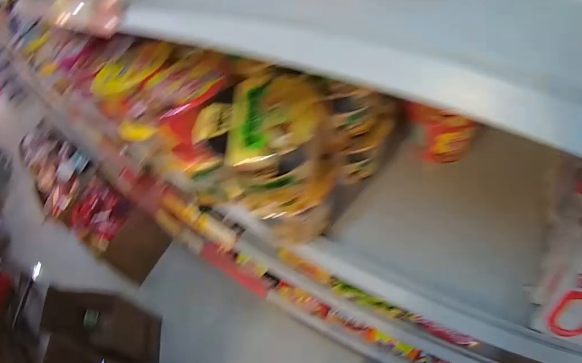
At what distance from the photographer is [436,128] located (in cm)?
53.7

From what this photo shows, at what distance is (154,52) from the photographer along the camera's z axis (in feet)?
1.910

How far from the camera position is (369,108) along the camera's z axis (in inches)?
19.05

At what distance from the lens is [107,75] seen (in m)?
0.551

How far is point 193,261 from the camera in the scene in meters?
1.611

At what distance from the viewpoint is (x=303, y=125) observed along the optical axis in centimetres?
37.0

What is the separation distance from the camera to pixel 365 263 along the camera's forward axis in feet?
1.634
